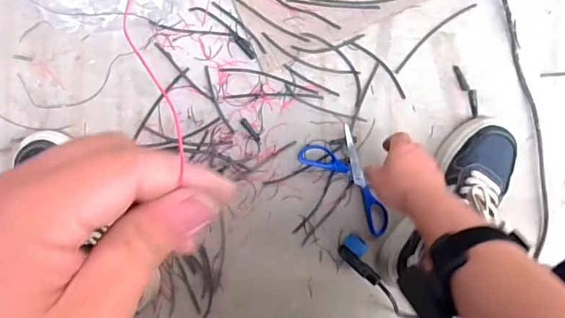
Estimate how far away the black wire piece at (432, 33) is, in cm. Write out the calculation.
Endpoints: (393, 71), (472, 3)
Real size ≈ 15.0 cm
Size in the image = √((472 - 393)² + (71 - 3)²) = 104 px
Focal length ≈ 460 px
Distance = focal length × real size / size in the image = 460 × 15.0 / 104 = 66.3 cm
